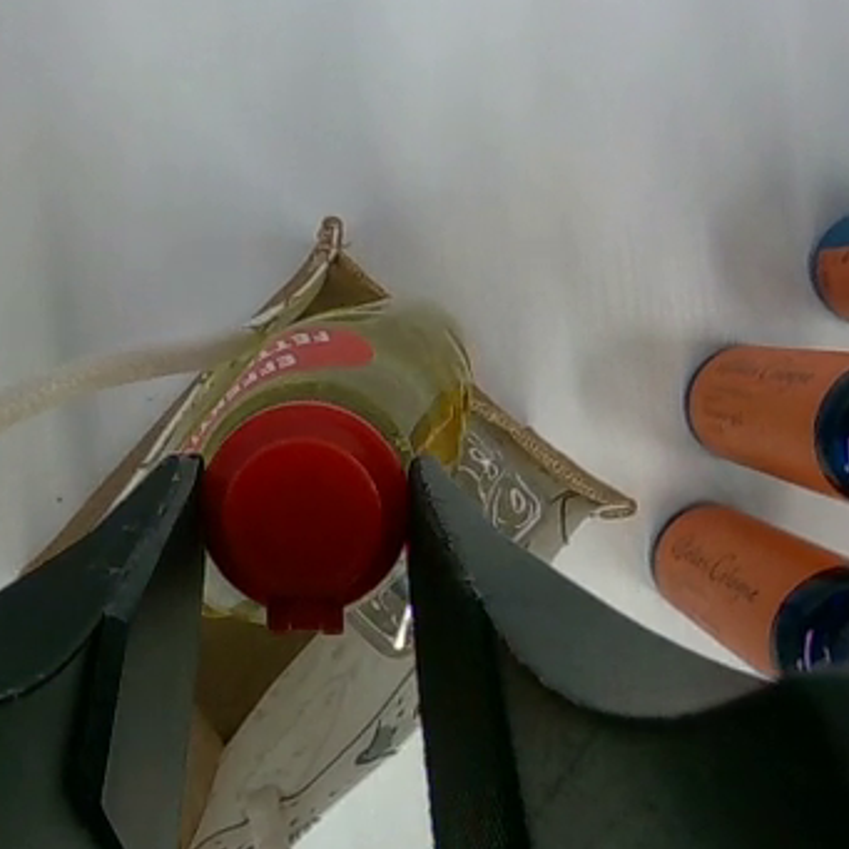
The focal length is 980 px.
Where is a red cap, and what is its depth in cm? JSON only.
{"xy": [307, 486], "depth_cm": 12.7}
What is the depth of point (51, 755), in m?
0.06
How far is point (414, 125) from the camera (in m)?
0.46
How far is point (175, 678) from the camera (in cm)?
11.3
